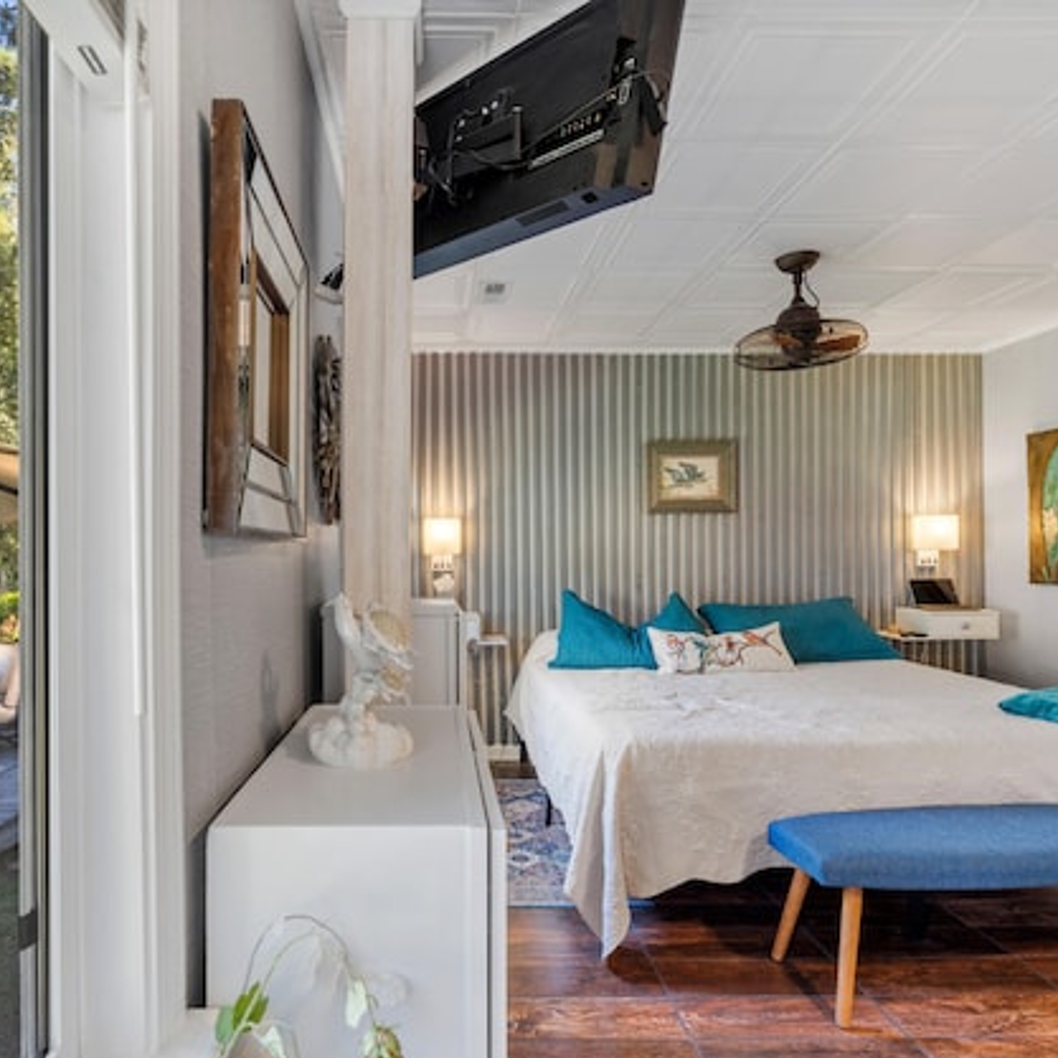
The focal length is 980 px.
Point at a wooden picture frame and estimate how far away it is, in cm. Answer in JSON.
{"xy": [254, 343], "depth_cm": 174.1}
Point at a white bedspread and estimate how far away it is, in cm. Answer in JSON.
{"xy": [767, 764], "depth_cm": 300.3}
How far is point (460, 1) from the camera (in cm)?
233.6
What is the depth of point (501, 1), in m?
2.334
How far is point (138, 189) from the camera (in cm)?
133.7
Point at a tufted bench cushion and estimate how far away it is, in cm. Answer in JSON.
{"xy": [975, 861], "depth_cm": 257.5}
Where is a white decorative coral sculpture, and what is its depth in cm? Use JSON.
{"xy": [366, 691], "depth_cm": 181.6}
